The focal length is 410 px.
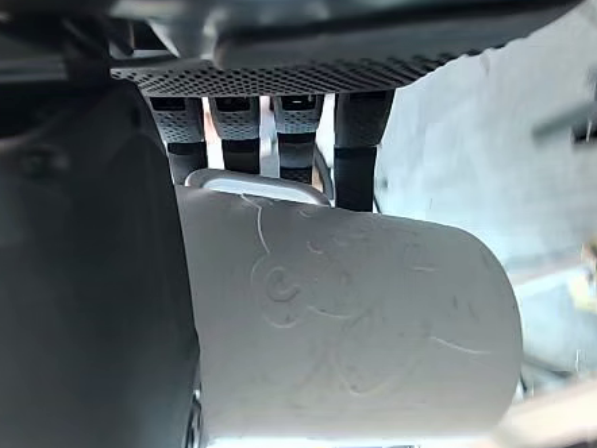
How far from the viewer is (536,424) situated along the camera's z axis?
0.51m

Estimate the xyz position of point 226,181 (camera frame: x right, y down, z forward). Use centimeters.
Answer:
(-2.2, -1.3, 12.4)

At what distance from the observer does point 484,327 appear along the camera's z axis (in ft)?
0.35

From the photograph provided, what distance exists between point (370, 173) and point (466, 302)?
0.04 metres

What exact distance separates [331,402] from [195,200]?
0.05 meters

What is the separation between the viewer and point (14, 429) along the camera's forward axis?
0.144 ft

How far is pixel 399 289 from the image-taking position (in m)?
0.10

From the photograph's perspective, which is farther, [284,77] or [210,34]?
[284,77]

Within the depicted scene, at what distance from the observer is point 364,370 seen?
0.307 ft

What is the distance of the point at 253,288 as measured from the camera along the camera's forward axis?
0.285 feet

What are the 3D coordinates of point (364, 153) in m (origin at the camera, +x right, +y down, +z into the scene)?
(0.019, -0.021, 0.123)

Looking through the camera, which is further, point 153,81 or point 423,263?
point 423,263

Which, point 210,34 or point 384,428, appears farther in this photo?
point 384,428

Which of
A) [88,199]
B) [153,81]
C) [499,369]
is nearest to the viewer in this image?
[88,199]

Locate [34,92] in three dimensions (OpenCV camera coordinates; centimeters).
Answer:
(-3.1, -1.6, 4.6)

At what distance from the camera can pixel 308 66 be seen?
3.05 inches

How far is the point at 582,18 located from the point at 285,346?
134.6 centimetres

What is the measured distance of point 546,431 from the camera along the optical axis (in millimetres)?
491

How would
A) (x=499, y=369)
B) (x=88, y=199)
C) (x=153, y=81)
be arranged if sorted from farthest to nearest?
(x=499, y=369) > (x=153, y=81) > (x=88, y=199)

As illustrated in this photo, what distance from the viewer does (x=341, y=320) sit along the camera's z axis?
9.3cm

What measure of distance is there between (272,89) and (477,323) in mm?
75
